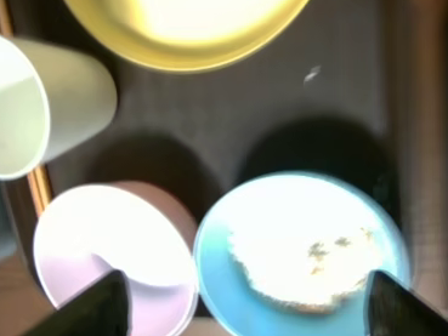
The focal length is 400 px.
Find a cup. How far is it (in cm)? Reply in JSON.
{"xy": [23, 92], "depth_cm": 25.7}
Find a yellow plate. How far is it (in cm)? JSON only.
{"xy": [182, 5], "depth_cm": 25.1}
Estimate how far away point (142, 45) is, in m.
0.257
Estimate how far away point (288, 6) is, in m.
0.230
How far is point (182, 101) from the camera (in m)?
0.269
